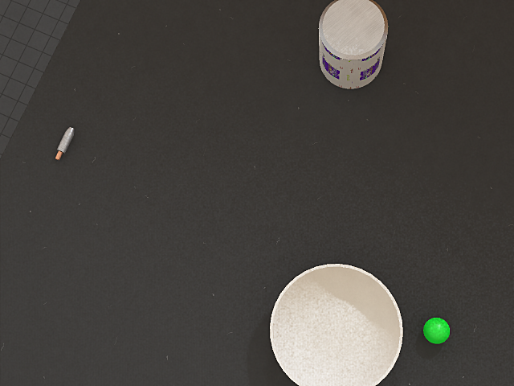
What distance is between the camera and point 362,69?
964 millimetres

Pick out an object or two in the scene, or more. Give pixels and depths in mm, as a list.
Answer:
- can (352,42): 929 mm
- bowl (336,328): 979 mm

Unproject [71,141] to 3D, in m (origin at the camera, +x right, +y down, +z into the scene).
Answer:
(-0.223, -0.062, 1.048)

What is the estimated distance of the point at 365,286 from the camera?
38.06 inches

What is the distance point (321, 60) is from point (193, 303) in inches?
12.37

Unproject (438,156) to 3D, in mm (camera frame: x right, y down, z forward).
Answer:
(210, -42, 1010)

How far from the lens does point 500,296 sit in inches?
38.39

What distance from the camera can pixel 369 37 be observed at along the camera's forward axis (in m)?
0.93

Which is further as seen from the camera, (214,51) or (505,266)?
(214,51)

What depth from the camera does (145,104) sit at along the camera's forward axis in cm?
105.0

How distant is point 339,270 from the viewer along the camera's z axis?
3.155ft

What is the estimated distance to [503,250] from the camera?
98.4 cm

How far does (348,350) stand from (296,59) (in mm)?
347

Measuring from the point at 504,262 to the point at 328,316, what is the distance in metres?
0.21

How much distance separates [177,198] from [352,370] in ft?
0.92

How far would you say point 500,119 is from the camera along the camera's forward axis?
3.321ft

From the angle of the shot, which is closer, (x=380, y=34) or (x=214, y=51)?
(x=380, y=34)

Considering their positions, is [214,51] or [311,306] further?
[214,51]
